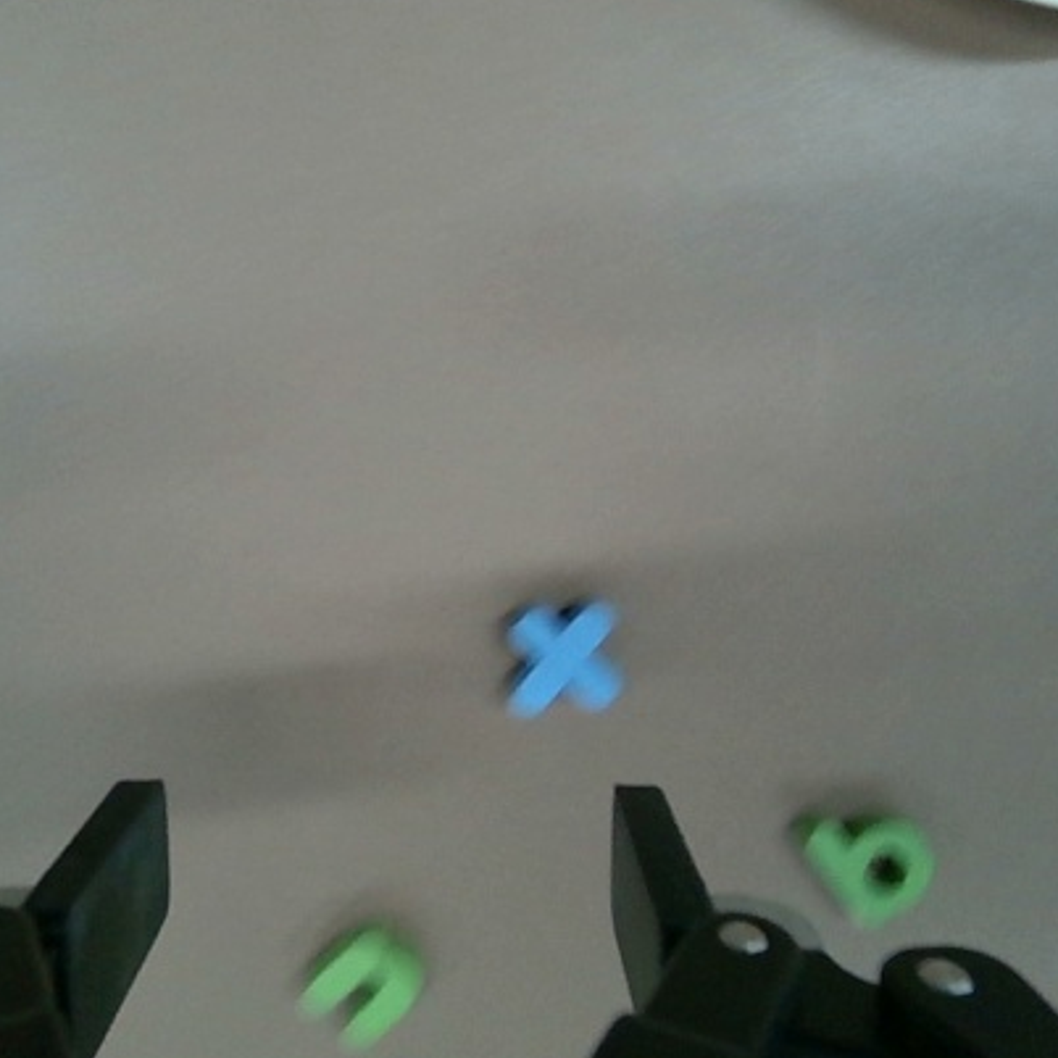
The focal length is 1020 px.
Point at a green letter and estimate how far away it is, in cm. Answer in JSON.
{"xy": [364, 977], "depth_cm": 25.1}
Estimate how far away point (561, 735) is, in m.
0.246
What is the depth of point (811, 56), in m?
0.215
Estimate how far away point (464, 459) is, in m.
0.230
